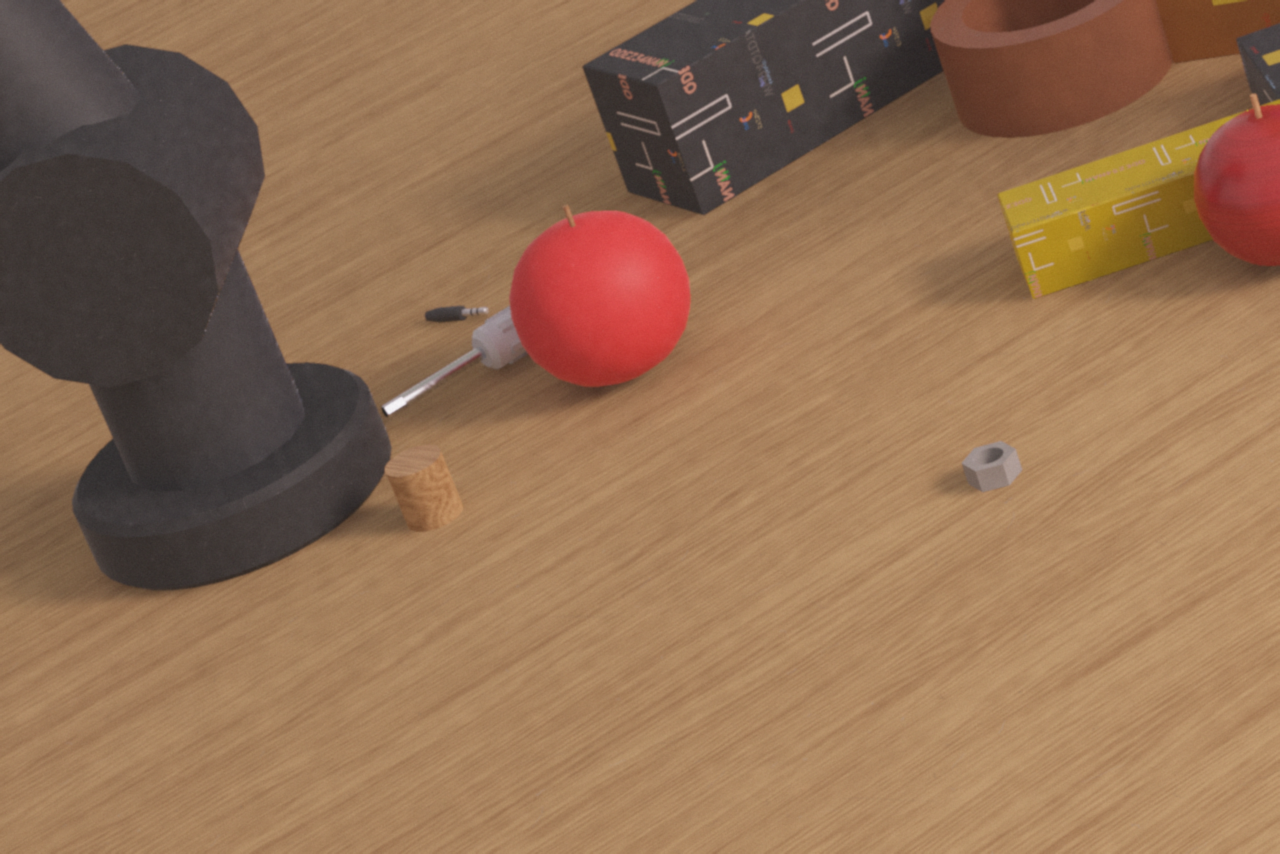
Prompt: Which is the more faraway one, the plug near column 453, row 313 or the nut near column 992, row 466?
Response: plug

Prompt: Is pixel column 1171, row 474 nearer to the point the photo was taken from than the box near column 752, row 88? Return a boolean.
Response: true

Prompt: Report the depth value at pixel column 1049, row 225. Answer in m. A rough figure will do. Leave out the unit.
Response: 1.6

